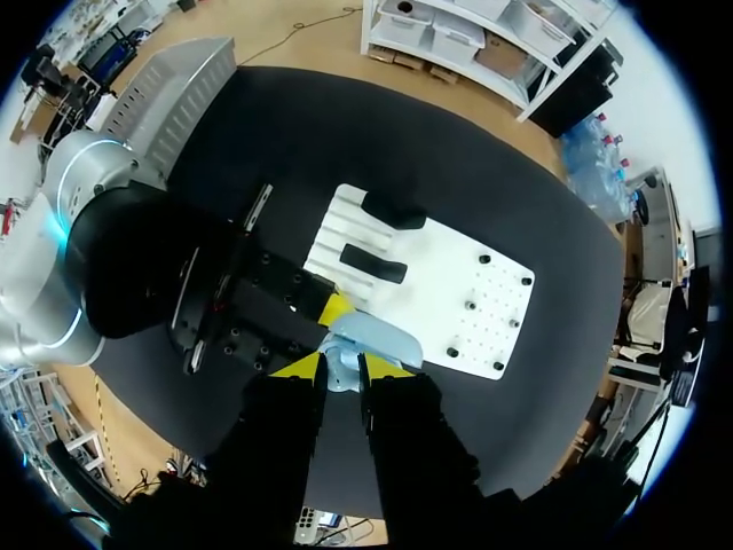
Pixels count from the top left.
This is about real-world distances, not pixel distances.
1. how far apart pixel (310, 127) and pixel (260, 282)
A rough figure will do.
Around 252 millimetres.
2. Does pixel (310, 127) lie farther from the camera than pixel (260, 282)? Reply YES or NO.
YES.
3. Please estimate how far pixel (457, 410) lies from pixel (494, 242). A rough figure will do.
Around 233 millimetres.
